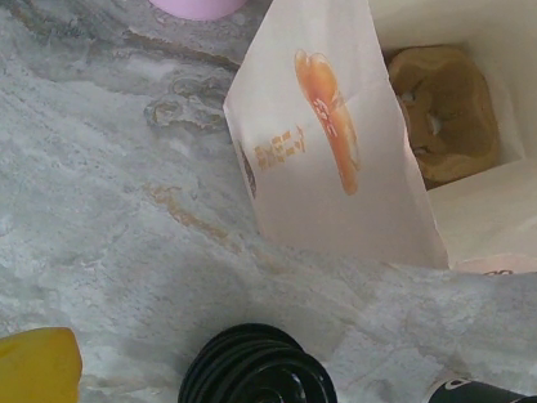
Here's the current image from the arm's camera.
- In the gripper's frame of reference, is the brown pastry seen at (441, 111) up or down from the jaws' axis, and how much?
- 6.7 cm down.
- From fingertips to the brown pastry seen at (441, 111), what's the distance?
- 34.5 cm.
